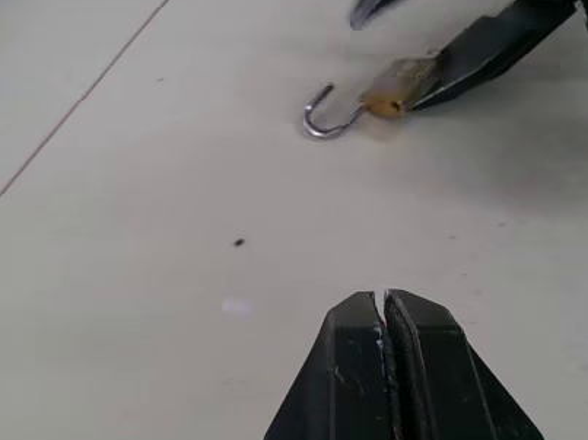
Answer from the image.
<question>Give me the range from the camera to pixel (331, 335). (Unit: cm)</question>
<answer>about 7.6 centimeters</answer>
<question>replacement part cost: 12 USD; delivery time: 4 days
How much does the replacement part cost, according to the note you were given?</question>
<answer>12 USD</answer>
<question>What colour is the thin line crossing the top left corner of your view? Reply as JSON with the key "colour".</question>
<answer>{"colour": "red"}</answer>
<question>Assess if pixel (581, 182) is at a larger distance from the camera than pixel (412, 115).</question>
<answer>no</answer>
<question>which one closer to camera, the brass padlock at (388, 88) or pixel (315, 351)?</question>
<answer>pixel (315, 351)</answer>
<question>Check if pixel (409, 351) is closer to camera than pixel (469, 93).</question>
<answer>yes</answer>
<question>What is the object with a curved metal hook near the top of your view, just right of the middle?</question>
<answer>An open padlock</answer>
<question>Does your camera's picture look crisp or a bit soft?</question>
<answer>A bit soft and blurry</answer>
